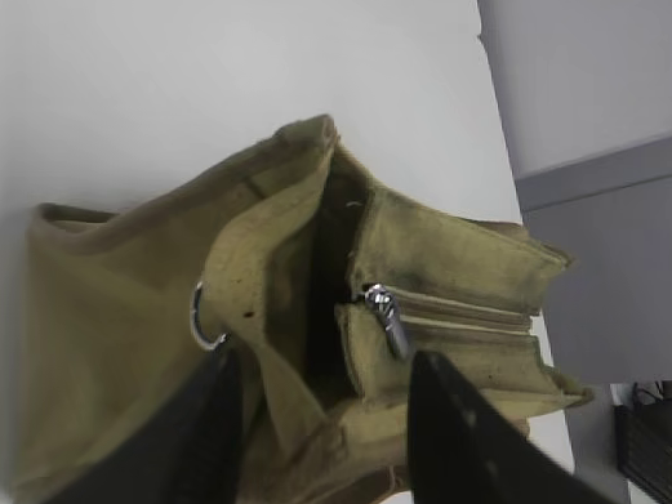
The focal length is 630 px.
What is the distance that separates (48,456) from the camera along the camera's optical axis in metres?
0.263

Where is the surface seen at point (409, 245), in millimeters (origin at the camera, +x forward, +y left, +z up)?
(235, -27, 2)

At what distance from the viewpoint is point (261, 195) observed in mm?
203

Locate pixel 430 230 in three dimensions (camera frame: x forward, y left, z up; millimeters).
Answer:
(241, -36, 8)

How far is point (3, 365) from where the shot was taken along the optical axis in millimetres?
299

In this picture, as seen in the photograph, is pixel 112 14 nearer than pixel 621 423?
Yes

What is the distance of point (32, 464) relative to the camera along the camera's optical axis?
0.268m

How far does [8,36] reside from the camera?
332mm

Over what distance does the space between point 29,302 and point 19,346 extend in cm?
2.6

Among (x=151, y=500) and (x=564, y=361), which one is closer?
(x=151, y=500)

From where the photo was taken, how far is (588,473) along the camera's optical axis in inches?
58.20

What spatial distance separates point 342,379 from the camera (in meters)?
0.208

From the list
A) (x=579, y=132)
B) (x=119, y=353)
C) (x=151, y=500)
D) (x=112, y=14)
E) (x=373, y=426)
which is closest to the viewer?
(x=151, y=500)

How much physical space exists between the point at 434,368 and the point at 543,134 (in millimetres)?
854

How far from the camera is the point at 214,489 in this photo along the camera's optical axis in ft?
0.309

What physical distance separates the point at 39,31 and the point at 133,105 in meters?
0.066

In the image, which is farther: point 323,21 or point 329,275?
point 323,21

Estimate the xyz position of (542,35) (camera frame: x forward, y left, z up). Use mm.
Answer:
(883, -284, 300)

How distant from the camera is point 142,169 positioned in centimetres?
38.6

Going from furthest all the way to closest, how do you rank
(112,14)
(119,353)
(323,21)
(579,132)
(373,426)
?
(579,132), (323,21), (112,14), (119,353), (373,426)

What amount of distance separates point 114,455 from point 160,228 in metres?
0.156

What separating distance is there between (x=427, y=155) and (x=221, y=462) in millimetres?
601

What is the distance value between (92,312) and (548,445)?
62.1 centimetres
